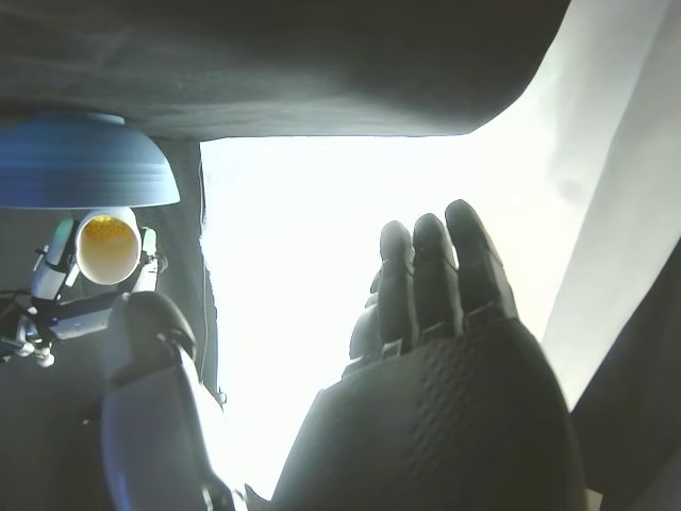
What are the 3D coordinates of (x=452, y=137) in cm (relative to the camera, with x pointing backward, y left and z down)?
(-29.8, -8.0, -10.9)

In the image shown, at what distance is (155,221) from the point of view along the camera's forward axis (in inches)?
22.52

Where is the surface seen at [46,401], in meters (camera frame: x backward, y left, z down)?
(-0.570, 0.566, 0.253)

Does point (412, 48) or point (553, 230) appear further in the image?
point (553, 230)

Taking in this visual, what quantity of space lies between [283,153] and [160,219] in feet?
0.970

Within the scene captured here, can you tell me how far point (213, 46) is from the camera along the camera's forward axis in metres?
0.097

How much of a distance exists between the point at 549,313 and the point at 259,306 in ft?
1.391

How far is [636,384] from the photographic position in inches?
10.43

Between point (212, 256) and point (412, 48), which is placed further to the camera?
point (212, 256)

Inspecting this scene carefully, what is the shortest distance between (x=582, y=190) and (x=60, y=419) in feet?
2.853

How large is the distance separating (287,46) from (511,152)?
0.720 feet

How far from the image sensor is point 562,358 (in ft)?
0.934

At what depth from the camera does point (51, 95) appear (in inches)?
6.98

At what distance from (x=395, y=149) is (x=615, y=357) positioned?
0.877 feet

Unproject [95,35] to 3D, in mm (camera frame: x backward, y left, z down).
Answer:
(-84, 71, -59)

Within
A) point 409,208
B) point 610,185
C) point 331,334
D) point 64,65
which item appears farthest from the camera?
point 331,334

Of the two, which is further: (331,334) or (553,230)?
(331,334)

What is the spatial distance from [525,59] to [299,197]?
0.936ft

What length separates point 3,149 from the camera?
224 mm

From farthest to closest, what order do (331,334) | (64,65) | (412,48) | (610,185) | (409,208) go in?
(331,334) > (409,208) > (610,185) > (412,48) > (64,65)

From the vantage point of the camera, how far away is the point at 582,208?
238 mm

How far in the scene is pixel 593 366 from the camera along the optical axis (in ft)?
0.917

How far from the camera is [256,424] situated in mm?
667
